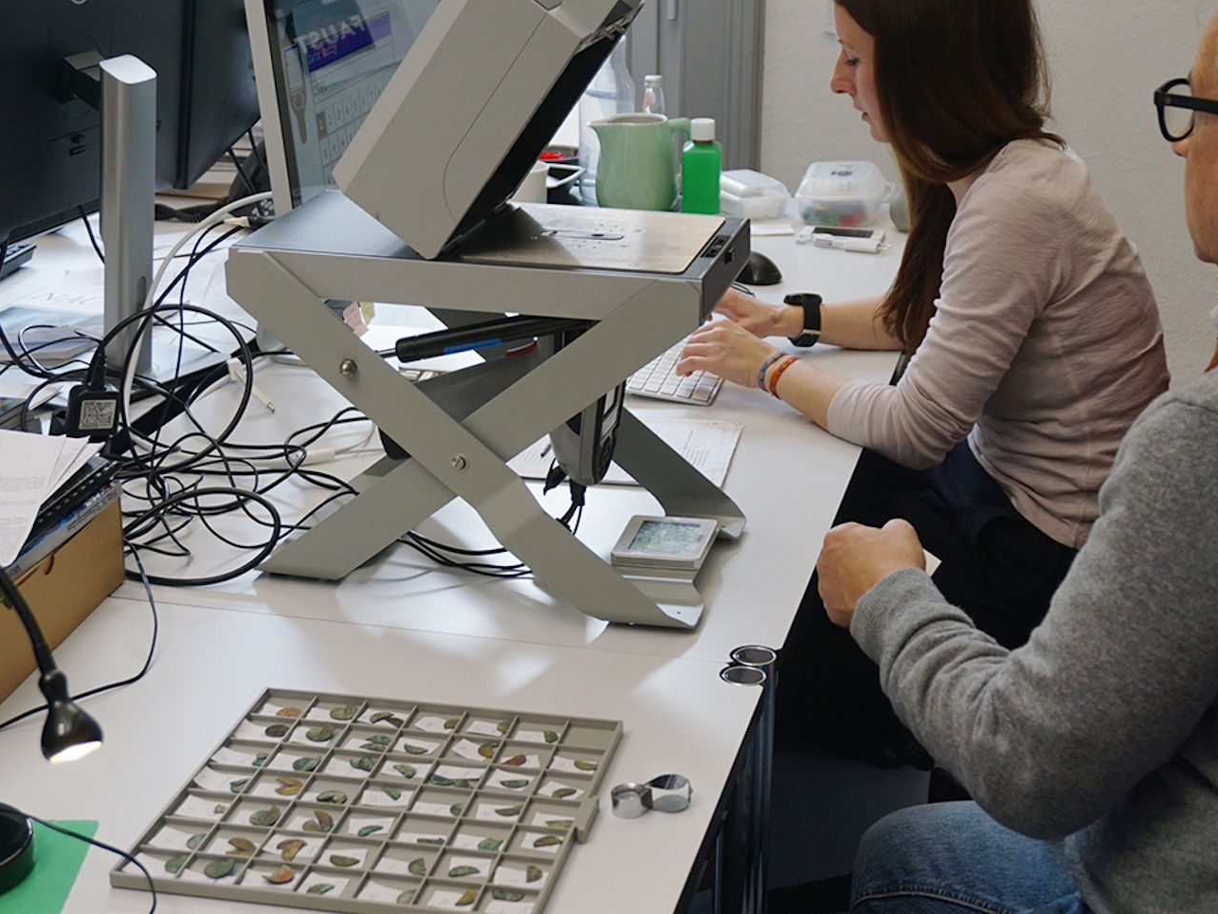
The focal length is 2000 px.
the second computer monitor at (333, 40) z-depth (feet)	8
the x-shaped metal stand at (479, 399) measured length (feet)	2
